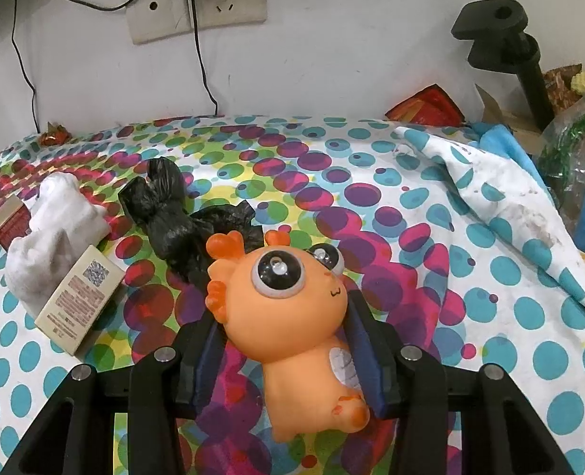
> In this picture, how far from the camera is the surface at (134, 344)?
140 millimeters
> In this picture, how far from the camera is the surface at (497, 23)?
146 millimeters
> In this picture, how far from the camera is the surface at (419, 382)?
65 millimeters
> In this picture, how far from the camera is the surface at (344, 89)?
292 millimeters
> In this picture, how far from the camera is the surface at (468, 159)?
183 millimeters
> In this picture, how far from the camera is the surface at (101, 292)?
137 millimeters
